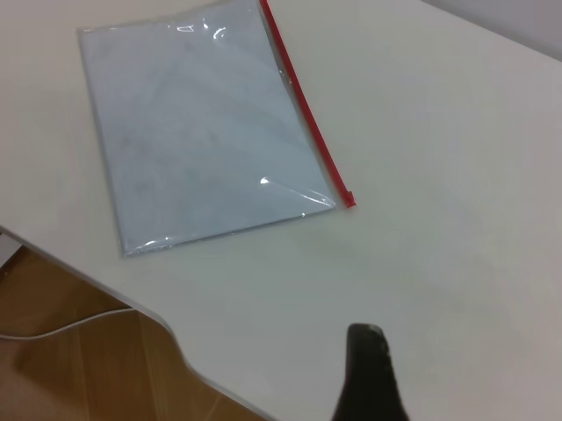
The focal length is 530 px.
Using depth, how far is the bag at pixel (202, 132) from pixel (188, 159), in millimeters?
40 mm
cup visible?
nope
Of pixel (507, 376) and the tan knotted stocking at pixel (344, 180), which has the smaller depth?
can't see any tan knotted stocking
